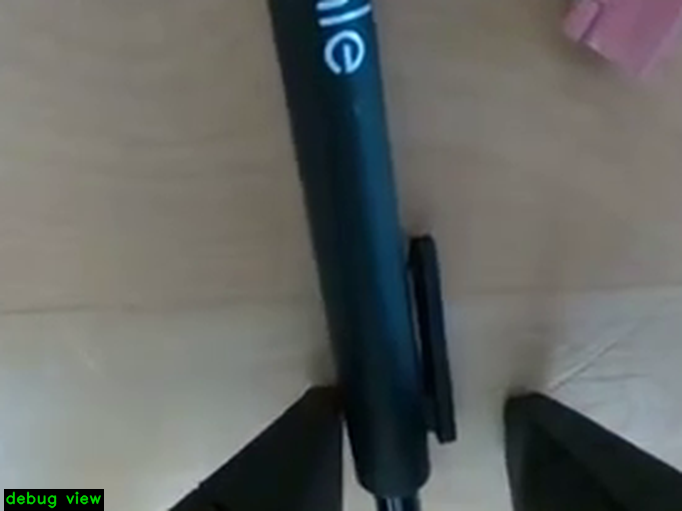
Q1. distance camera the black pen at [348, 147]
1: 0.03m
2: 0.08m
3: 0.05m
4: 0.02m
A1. 2: 0.08m

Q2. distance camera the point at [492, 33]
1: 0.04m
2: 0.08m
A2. 2: 0.08m

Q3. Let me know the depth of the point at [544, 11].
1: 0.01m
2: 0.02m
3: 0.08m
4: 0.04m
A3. 3: 0.08m

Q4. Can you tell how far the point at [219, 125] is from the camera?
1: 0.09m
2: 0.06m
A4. 1: 0.09m

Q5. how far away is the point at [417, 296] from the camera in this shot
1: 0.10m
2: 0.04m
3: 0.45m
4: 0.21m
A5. 1: 0.10m

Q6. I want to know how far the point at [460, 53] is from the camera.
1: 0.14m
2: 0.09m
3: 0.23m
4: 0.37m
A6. 2: 0.09m

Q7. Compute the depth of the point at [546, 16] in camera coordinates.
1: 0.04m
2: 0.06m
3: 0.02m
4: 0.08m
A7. 4: 0.08m

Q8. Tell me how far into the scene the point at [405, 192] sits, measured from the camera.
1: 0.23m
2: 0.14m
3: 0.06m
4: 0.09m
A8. 4: 0.09m

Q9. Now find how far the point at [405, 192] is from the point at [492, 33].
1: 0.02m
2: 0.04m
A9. 1: 0.02m

